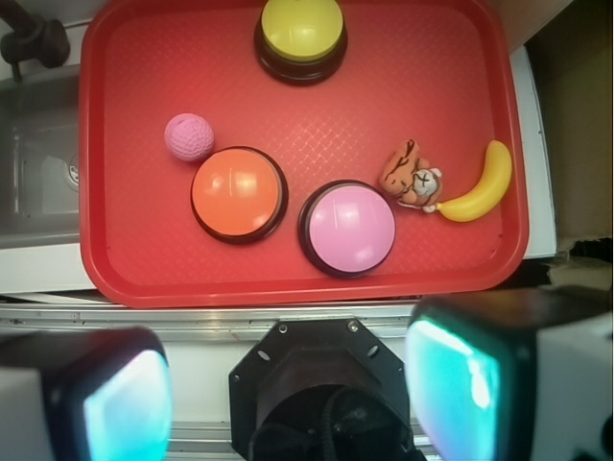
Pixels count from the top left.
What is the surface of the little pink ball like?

It is covered in small dimples, like a golf ball.

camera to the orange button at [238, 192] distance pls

0.259 metres.

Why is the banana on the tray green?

The banana is actually yellow, not green.

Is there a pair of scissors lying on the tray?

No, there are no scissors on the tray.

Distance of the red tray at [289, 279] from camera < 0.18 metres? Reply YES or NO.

NO.

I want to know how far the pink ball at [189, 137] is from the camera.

0.256 metres.

